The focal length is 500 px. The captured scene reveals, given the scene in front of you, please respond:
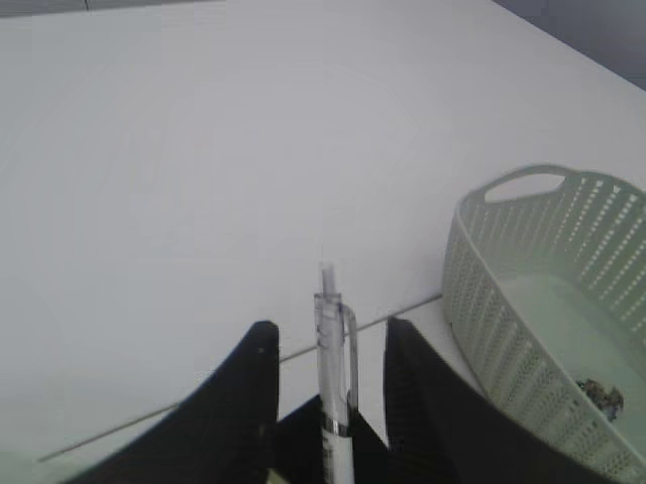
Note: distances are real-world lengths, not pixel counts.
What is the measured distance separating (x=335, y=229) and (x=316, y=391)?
0.145 m

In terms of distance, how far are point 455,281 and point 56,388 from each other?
0.249 meters

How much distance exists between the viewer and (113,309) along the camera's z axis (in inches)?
13.19

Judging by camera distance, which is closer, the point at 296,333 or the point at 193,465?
the point at 193,465

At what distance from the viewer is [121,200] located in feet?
1.347

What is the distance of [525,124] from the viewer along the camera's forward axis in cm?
56.6

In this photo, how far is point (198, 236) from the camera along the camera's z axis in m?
0.390

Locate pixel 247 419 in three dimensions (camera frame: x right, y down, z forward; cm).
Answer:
(-1.2, 3.1, 8.0)

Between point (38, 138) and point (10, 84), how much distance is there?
0.110 m

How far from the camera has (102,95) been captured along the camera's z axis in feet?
1.701

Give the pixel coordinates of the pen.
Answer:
[335,403]

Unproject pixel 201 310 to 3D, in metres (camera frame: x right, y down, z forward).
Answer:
(-0.084, 0.058, 0.341)

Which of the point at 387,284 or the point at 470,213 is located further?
the point at 387,284

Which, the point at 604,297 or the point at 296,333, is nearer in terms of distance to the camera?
the point at 296,333

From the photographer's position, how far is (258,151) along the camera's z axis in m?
0.478

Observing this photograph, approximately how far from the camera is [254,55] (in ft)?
2.025

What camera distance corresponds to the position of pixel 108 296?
341 mm

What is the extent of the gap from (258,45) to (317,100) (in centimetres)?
14.2
